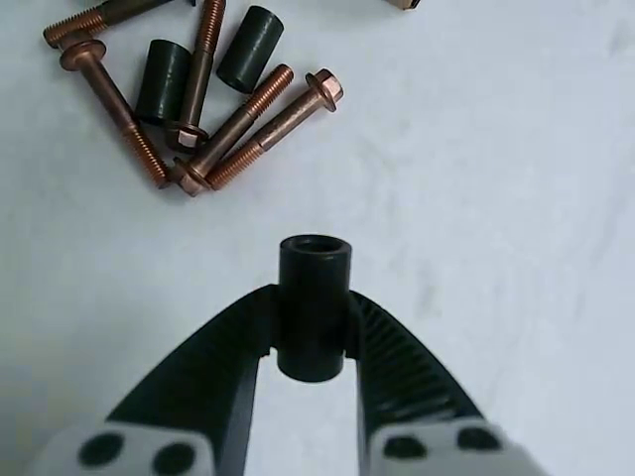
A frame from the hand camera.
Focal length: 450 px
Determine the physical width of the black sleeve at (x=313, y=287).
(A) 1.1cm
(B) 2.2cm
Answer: B
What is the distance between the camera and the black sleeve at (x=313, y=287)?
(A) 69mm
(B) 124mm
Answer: B
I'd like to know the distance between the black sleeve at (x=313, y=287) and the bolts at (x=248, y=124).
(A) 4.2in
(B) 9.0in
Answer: A
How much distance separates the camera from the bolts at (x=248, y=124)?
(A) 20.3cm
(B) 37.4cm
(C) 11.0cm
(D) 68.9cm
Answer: A
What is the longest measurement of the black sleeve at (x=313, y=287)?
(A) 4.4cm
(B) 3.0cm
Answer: A
